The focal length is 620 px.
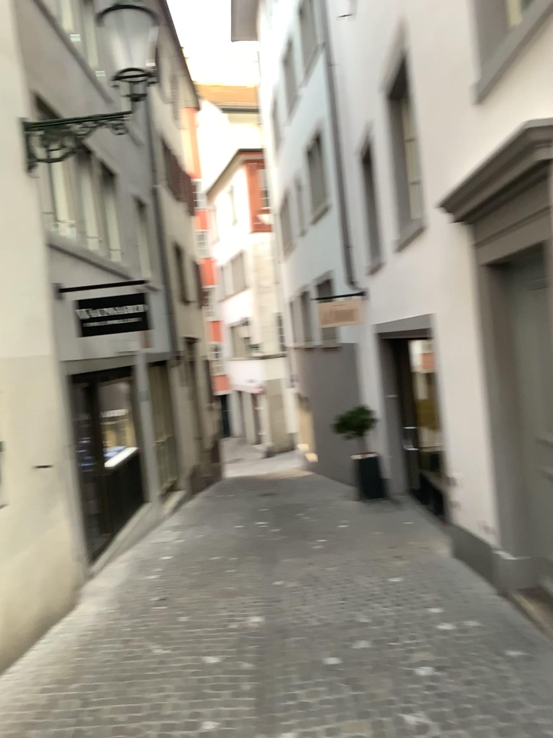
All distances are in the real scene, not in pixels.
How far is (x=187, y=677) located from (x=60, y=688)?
73cm

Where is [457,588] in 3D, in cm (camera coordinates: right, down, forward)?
(138, 169, 473)

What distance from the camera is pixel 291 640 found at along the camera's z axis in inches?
161

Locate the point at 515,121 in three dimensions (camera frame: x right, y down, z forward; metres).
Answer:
(1.29, -1.33, 3.34)

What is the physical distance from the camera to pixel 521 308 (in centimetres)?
416

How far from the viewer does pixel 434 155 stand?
189 inches

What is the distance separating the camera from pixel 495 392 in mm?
4379

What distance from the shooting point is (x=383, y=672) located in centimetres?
348

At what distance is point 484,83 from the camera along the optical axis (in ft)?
12.5

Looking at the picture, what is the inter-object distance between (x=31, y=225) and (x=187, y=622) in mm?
3272

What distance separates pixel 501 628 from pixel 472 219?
2.72 meters

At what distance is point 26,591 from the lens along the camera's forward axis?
13.9ft

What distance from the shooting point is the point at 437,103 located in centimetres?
462

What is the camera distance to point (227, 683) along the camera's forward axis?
11.6ft

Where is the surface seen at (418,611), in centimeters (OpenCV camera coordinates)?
(98, 171, 433)
